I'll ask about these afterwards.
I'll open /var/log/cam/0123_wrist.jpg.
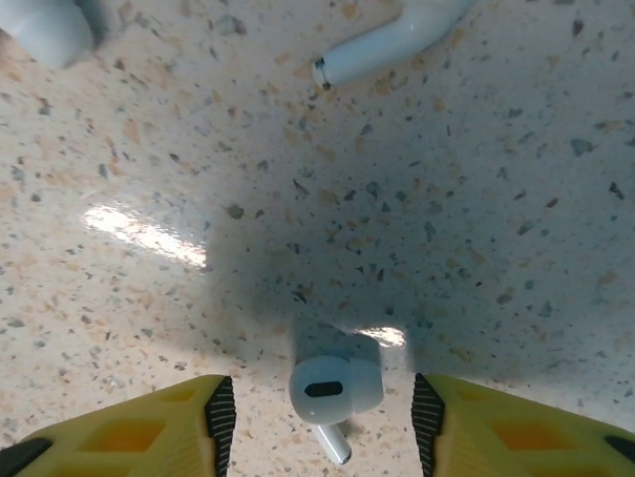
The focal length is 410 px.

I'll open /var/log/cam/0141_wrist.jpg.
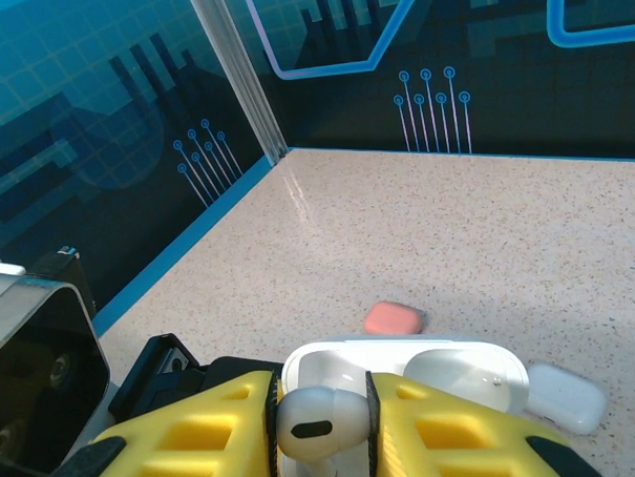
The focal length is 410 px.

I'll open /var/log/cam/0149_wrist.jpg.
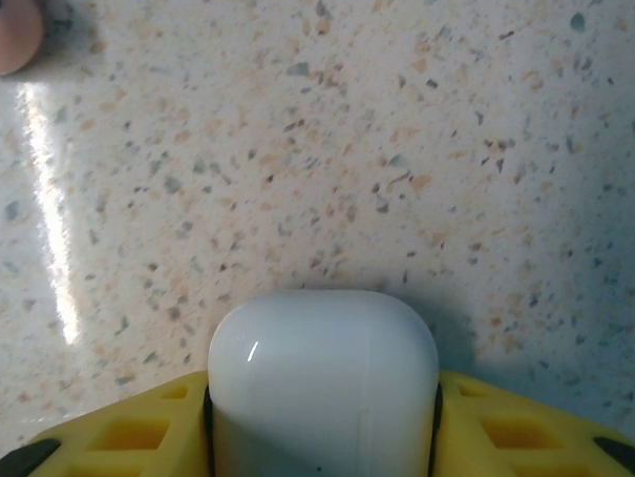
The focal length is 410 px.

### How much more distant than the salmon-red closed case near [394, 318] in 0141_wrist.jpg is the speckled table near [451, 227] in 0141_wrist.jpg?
Roughly 102 millimetres.

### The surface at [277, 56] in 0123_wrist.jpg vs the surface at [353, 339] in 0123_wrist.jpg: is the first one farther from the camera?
No

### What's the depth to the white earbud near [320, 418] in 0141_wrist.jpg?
Around 82 millimetres.

